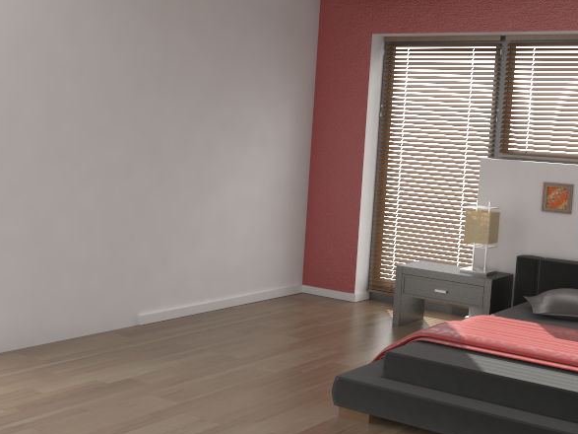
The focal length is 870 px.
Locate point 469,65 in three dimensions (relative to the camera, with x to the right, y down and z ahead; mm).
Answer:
(1343, -1127, 6478)

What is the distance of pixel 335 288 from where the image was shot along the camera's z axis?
703 cm

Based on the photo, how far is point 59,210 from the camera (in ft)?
16.4

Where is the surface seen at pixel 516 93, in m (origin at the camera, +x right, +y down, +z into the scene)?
(1.65, -0.90, 6.30)

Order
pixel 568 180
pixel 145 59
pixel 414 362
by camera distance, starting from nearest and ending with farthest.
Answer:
1. pixel 414 362
2. pixel 145 59
3. pixel 568 180

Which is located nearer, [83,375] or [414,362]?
[414,362]

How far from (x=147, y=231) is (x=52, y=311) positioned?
86 centimetres

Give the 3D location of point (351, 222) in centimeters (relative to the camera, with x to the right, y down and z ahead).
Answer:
(49, 4, 692)

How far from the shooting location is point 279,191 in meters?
6.80

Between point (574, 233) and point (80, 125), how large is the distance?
3.27 m

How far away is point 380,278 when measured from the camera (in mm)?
7004

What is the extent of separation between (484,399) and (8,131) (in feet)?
9.16

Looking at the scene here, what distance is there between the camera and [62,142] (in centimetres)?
497

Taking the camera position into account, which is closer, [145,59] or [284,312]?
[145,59]

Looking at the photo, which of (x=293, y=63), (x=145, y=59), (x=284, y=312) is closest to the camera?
(x=145, y=59)

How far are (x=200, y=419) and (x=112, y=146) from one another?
204 cm

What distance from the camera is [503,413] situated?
3.64 metres

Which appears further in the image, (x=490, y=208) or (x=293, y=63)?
(x=293, y=63)

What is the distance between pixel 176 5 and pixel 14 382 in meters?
2.63

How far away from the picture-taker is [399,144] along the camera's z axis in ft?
22.5

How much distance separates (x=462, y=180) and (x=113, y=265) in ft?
8.90

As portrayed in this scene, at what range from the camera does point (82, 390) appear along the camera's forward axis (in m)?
4.21

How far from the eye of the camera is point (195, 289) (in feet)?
20.0
